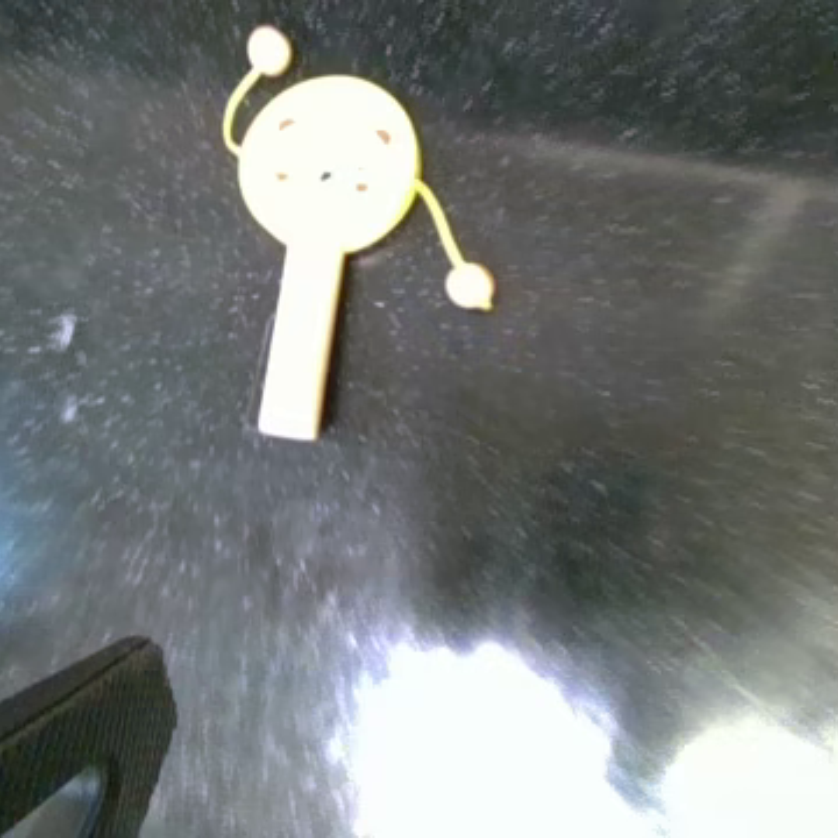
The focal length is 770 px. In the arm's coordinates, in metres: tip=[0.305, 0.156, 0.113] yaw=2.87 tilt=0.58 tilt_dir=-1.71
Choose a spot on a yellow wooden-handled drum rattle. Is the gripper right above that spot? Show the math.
Yellow wooden-handled drum rattle: pixel (315, 243)
Where the gripper would land: (568, 576)
Offset right in the image: about -0.066 m
Offset up in the image: about 0.084 m
Image right, in the arm's axes = (cos(yaw), sin(yaw)) = (cos(2.87), sin(2.87)) = (-0.963, 0.268)
Image up, in the arm's axes = (-sin(yaw), cos(yaw)) = (-0.268, -0.963)
Move = offset right * image right + offset up * image up = -0.066 * (-0.963, 0.268) + 0.084 * (-0.268, -0.963) = (0.041, -0.099) m
Goal = tip + move = (0.305, 0.156) + (0.041, -0.099) = (0.346, 0.057) m
Length of the move = sqrt(0.041^2 + (-0.099)^2) = 0.107 m
Lined up (within 0.02 m)? 0.107 >= 0.02, so no
